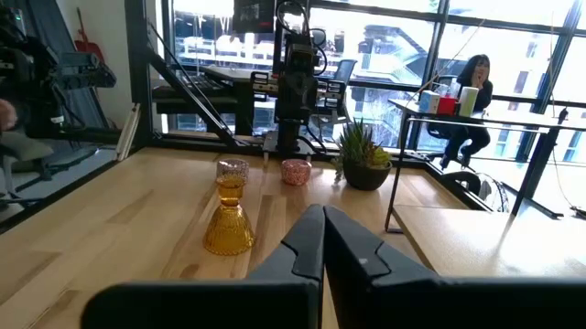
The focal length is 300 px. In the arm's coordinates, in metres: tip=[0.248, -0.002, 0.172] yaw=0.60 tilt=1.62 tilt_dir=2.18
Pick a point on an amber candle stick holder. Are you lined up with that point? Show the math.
Amber candle stick holder: pixel (229, 238)
Going straight down, the gripper lands: below the image
Gap right in the image ≈ -0.086 m
Gap up in the image ≈ 0.238 m
Image right, in the arm's axes = (cos(yaw), sin(yaw)) = (cos(0.60), sin(0.60)) = (0.825, 0.565)
Image up, in the arm's axes = (-sin(yaw), cos(yaw)) = (-0.565, 0.825)
Move = gap right × image right + gap up × image up = -0.086 × (0.825, 0.565) + 0.238 × (-0.565, 0.825) = (-0.205, 0.148) m
Goal = tip + move = (0.248, -0.002) + (-0.205, 0.148) = (0.043, 0.146) m
Distance to move = √((-0.205)² + 0.148²) = 0.253 m
Lined up (within 0.02 m)? 0.253 ≥ 0.02, so no
